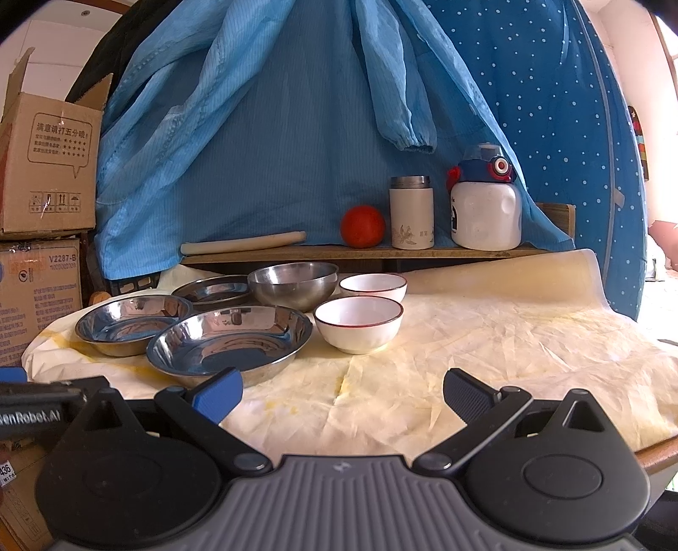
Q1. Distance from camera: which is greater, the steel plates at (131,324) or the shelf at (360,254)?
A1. shelf

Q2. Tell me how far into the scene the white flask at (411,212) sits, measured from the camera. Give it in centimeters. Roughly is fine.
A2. 45

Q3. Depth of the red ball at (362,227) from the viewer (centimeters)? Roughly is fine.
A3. 48

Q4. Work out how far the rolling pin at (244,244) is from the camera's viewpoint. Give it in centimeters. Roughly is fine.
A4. 53

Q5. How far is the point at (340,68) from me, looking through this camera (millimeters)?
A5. 433

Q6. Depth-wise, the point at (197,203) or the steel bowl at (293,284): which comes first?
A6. steel bowl at (293,284)

